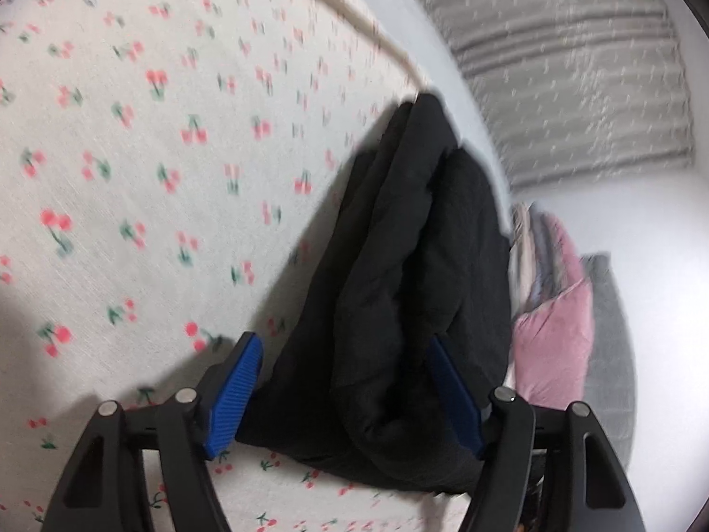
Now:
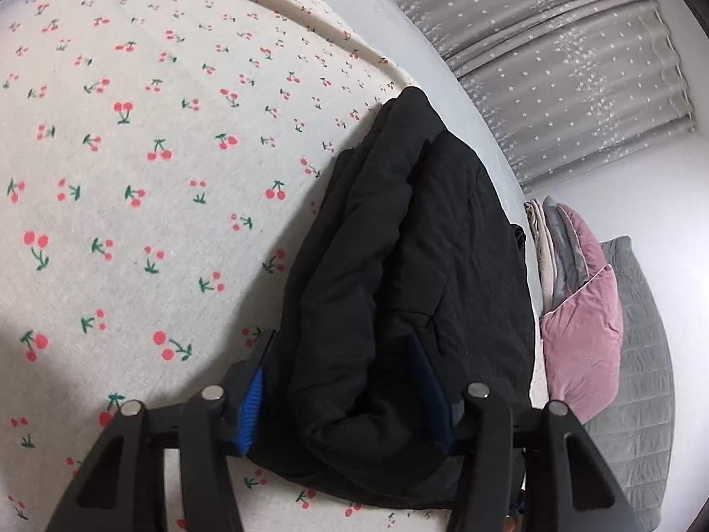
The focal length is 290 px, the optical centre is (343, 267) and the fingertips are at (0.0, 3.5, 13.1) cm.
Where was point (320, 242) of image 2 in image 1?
[349, 241]
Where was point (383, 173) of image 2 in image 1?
[408, 176]
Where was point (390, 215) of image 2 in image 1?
[414, 220]
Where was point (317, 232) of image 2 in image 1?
[345, 228]
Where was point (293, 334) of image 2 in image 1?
[324, 329]
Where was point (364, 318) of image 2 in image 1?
[390, 319]
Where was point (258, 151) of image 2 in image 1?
[289, 139]
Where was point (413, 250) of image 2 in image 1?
[436, 258]
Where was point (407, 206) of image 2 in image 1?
[428, 213]
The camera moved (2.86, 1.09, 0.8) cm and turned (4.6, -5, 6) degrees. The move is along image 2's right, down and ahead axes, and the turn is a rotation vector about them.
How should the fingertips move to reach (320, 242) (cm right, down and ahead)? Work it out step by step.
Same point in image 1: (349, 241)
Lens distortion: small
With the camera's turn undone = (349, 241) rotated by (-4.6, 5, -6) degrees = (373, 262)
Shift in x = 373 - 320 = 53 px
Pixels from centre = 373 - 343 = 30 px
Depth = (focal length * move right - pixels from centre * move ahead) / shift = (290 * 2.86 - 30 * 0.8) / 53 = (829.4 - 24) / 53 = 805.4 / 53 = 15.2 cm
Right of the camera = (x - centre x) * depth / focal length = (320 - 343) * 15.2 / 290 = -1.2 cm
Down from the camera = (y - centre y) * depth / focal length = (242 - 267) * 15.2 / 290 = -1.3 cm
Offset = (right, down, depth) - fingertips = (-1.2, -1.3, 15.2) - (0.0, 3.5, 13.1) = (-1.2, -4.8, 2.1) cm
Between the fingers? no
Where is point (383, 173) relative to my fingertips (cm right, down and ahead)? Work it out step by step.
Same point in image 1: (408, 176)
Lens distortion: small
With the camera's turn undone = (408, 176) rotated by (-4.6, 5, -6) degrees = (425, 192)
Shift in x = 425 - 383 = 42 px
Pixels from centre = 425 - 343 = 82 px
Depth = (focal length * move right - pixels from centre * move ahead) / shift = (290 * 2.86 - 82 * 0.8) / 42 = (829.4 - 65.6) / 42 = 763.8 / 42 = 18.2 cm
Right of the camera ~ 2.6 cm
Down from the camera ~ -6.2 cm
Offset = (right, down, depth) - fingertips = (2.6, -6.2, 18.2) - (0.0, 3.5, 13.1) = (2.6, -9.7, 5.1) cm
Between the fingers? no
